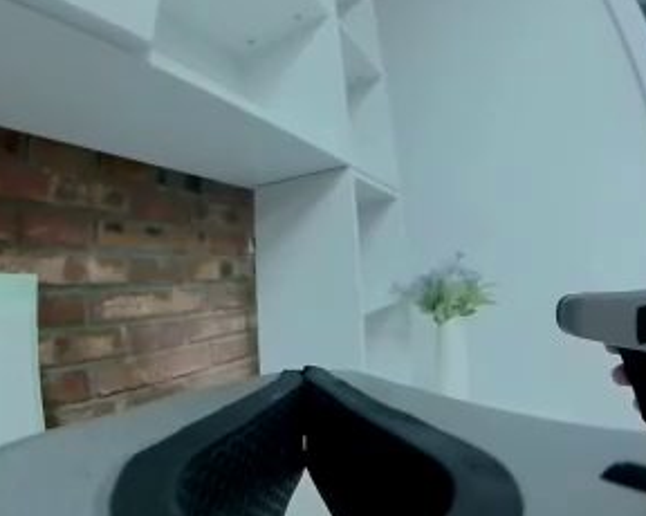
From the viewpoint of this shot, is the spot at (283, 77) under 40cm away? Nope.
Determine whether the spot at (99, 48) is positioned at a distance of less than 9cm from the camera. Nope.
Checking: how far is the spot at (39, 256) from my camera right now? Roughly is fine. 39cm.
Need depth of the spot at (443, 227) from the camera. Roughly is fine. 103cm.
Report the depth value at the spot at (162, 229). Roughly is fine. 58cm.
